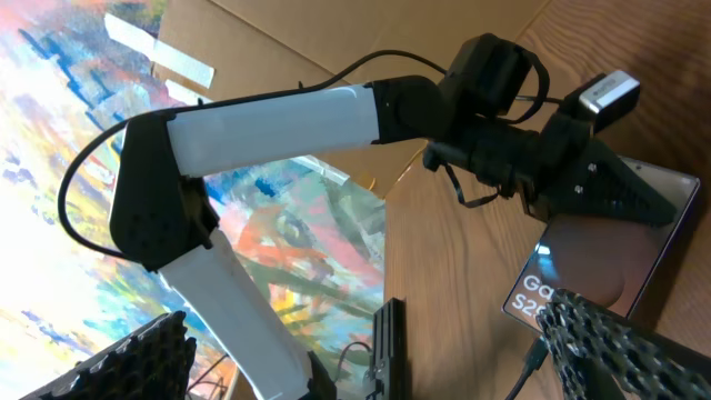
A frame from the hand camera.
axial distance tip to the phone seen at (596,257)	17.1 centimeters.
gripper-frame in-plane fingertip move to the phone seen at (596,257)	Right: 19.4 centimeters and down: 9.1 centimeters.
